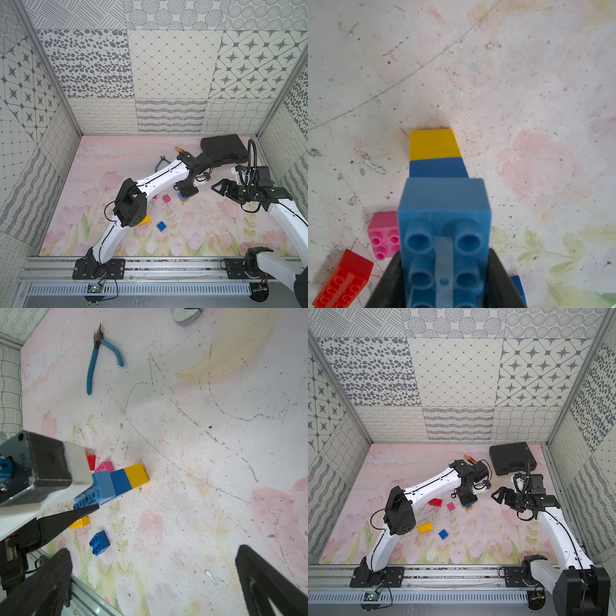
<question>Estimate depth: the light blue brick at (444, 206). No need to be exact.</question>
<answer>Roughly 8 cm from the viewpoint.</answer>
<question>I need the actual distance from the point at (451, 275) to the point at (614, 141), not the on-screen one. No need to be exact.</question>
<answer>Around 16 cm, point to point.</answer>
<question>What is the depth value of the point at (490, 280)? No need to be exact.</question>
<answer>The camera is 8 cm from the point at (490, 280).</answer>
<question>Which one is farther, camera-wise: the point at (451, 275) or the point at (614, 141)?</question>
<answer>It's the point at (614, 141).</answer>
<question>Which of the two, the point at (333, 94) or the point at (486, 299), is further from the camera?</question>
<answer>It's the point at (333, 94).</answer>
